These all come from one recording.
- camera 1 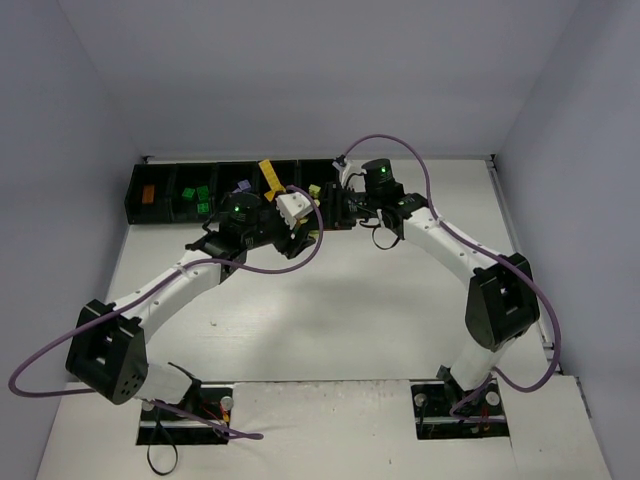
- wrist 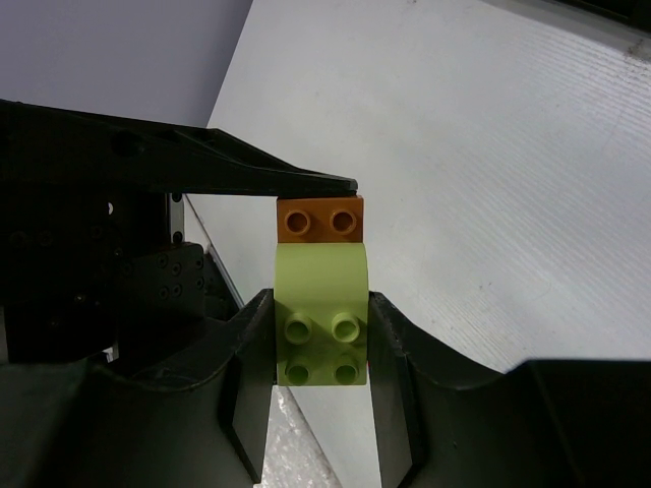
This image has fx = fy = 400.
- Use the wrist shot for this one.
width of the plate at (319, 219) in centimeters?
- About 1.6 cm.
